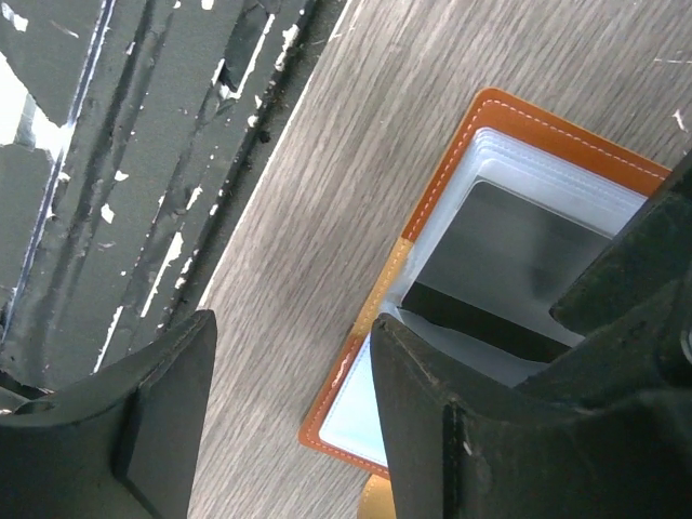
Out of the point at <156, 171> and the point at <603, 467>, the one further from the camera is the point at <156, 171>.
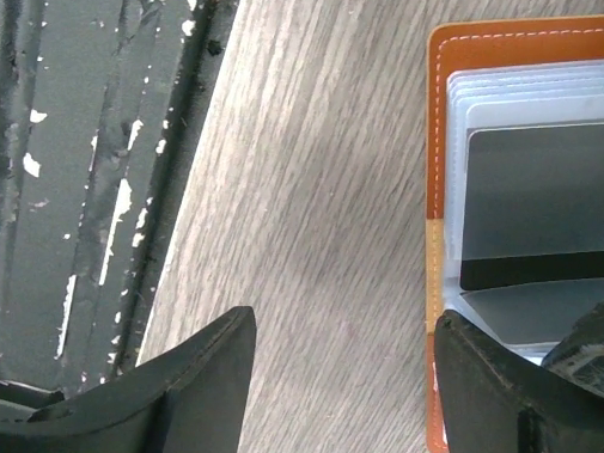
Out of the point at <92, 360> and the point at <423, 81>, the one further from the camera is the point at <92, 360>.
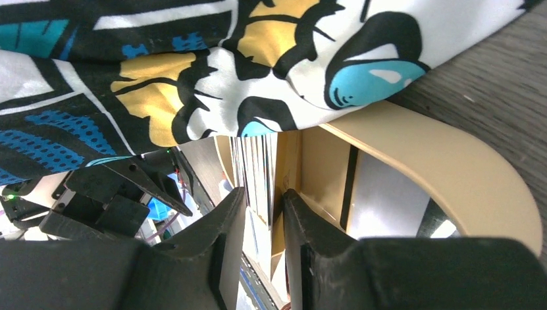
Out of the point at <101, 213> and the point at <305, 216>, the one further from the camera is the point at <101, 213>.
